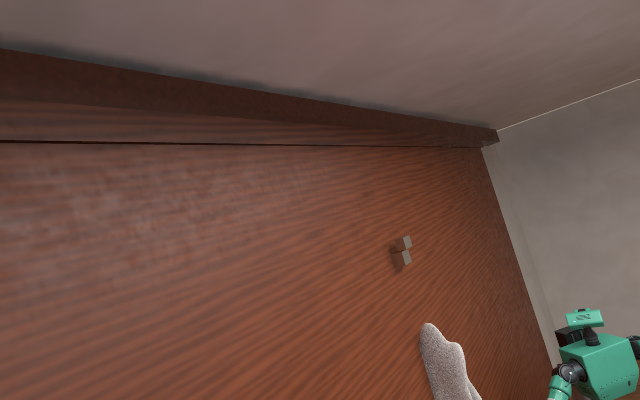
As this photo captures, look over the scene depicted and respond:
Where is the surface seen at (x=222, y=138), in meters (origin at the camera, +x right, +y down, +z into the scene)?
(-0.339, -0.214, 1.422)

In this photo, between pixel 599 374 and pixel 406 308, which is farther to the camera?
pixel 599 374

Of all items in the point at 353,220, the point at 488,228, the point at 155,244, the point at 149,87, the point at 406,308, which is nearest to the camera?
the point at 155,244

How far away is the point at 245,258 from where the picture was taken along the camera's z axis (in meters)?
1.379

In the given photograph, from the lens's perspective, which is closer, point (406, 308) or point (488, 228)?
point (406, 308)

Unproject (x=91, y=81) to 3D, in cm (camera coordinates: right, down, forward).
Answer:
(-63.1, -32.7, 112.8)

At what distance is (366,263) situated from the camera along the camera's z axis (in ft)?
6.392

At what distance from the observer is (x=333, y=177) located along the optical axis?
1.933 m

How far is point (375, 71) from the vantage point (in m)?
1.967

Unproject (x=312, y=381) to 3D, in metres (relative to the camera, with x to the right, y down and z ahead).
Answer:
(-0.027, 0.650, 1.462)

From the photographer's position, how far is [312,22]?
1.350 meters

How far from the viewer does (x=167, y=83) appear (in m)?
1.329

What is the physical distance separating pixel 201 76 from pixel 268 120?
31.2cm

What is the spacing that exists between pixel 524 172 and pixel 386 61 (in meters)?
4.316

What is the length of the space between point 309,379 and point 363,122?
4.659 ft

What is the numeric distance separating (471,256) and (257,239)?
2169 mm

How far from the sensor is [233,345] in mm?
1248

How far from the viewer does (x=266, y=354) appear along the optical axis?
4.383 feet

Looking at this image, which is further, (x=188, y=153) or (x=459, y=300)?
(x=459, y=300)

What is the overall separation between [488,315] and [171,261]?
8.532 ft

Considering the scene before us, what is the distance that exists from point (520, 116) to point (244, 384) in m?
4.690

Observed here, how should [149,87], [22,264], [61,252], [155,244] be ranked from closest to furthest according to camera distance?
[22,264] < [61,252] < [155,244] < [149,87]

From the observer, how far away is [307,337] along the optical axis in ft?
4.934
